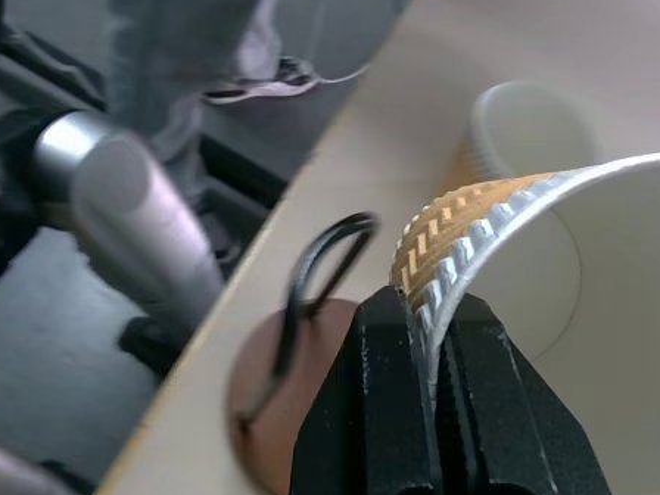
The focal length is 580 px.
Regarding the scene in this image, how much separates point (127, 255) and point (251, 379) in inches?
8.66

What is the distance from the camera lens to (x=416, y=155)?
373 mm

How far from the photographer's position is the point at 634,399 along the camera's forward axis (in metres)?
0.128

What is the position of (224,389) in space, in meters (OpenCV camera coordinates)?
(-0.051, 0.069, 0.284)

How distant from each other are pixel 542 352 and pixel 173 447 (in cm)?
18.3

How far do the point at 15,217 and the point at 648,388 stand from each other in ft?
1.235

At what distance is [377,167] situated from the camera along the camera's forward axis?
361 millimetres

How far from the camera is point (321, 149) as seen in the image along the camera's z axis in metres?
0.358

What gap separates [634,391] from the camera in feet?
0.423

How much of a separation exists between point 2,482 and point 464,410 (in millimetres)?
446

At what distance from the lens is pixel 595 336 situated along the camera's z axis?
143 mm

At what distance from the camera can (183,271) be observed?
51.2 centimetres

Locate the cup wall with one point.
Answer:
(476, 221)

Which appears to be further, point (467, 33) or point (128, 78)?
point (128, 78)

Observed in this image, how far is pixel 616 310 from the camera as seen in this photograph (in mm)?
138

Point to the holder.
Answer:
(293, 363)

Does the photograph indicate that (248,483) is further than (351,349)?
Yes

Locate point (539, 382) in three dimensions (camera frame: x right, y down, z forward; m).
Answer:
(0.025, 0.016, 0.068)

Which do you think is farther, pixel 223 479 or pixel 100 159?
pixel 100 159
